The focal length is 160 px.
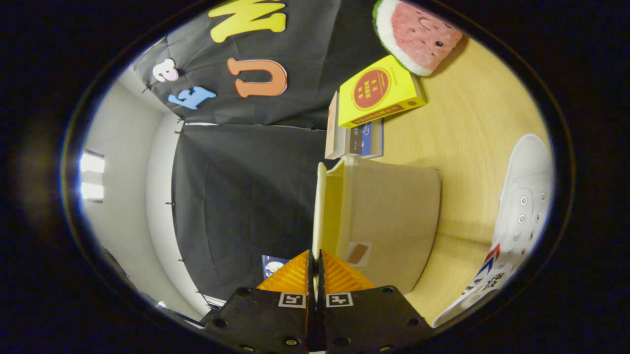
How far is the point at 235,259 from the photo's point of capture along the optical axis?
861mm

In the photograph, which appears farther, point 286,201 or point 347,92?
point 286,201

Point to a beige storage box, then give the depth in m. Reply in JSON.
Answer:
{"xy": [393, 211], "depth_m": 0.174}

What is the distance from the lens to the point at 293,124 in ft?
3.182

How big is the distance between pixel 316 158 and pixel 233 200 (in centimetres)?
61.8

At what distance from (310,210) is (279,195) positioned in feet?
0.702

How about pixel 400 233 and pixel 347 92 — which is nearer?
pixel 400 233

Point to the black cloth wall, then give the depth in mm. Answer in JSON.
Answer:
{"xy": [246, 196], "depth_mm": 916}

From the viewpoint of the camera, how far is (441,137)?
0.673ft

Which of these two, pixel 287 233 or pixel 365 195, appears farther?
pixel 287 233

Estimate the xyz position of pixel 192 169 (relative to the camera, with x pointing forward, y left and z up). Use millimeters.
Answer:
(874, 930, 98)

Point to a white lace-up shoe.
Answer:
[521, 206]

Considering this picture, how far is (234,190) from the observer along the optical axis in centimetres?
90.8

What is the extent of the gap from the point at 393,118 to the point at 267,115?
0.804 meters

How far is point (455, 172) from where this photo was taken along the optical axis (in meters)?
0.180

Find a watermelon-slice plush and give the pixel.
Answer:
(418,34)

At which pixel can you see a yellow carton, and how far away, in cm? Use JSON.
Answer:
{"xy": [379, 91], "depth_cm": 28.6}

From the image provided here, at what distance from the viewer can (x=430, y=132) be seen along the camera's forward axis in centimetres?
23.0

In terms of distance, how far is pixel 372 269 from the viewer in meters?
0.169

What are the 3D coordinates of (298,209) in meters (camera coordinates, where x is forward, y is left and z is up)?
(0.942, 0.128, -0.196)

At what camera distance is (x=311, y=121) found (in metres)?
0.912

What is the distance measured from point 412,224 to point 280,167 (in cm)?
86.3
